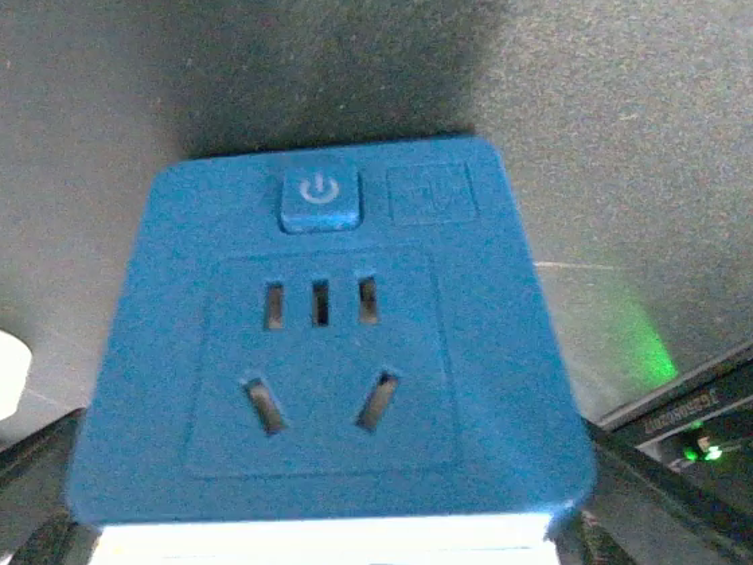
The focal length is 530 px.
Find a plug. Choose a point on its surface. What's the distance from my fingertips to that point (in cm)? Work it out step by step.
Where the fingertips would meet: at (327, 439), depth ≈ 9.6 cm
Plug: at (332, 359), depth ≈ 7.0 cm
Forward = object depth − fingertip depth = 7.0 − 9.6 = -2.6 cm
Right of the fingertips ≈ 0.1 cm
Down from the fingertips ≈ -1.9 cm
Distance = √(forward² + right² + down²) = √((-2.6)² + 0.1² + (-1.9)²) = 3.2 cm
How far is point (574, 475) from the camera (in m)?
0.060
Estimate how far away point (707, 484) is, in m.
0.170
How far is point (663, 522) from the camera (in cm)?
6.6
